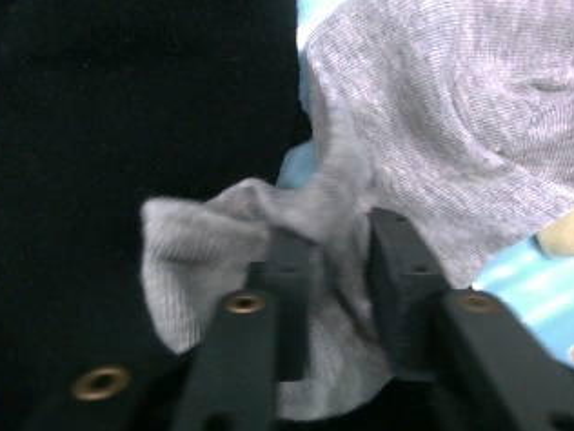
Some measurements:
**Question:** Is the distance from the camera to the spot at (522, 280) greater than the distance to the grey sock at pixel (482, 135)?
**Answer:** yep

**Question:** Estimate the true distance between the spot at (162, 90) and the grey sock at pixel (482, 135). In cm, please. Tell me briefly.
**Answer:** About 7 cm, straight-line.

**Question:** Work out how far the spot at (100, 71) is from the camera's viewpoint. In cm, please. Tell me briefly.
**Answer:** Approximately 9 cm.

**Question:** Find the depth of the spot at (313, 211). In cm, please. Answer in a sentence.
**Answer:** Its depth is about 9 cm.

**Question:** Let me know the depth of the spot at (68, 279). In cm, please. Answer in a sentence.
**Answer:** I'd say 10 cm.

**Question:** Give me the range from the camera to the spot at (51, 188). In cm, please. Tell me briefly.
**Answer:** Maybe 9 cm.

